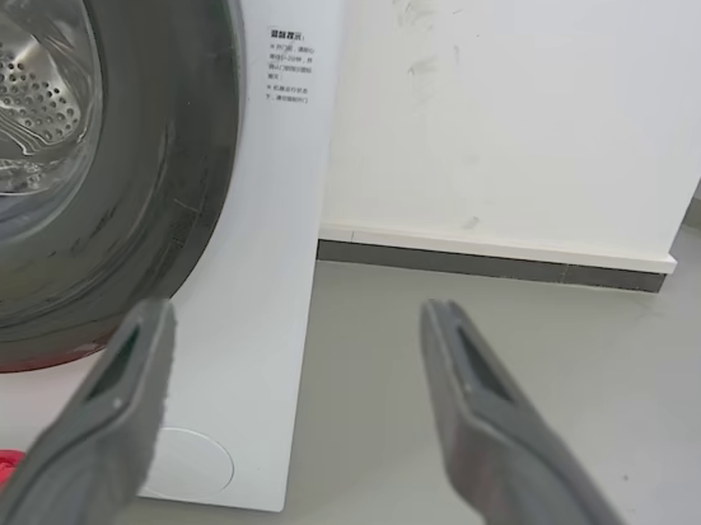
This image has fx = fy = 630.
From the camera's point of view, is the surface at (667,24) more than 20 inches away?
Yes

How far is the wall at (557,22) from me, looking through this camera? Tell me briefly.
Around 38.7 inches.

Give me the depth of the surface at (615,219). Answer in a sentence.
It's about 45.7 inches away.

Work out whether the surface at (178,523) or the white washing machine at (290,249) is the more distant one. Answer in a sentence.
That's the surface at (178,523).

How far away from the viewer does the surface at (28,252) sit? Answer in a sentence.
The camera is 17.8 inches from the surface at (28,252).

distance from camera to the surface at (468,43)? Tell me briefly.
Estimated at 39.2 inches.

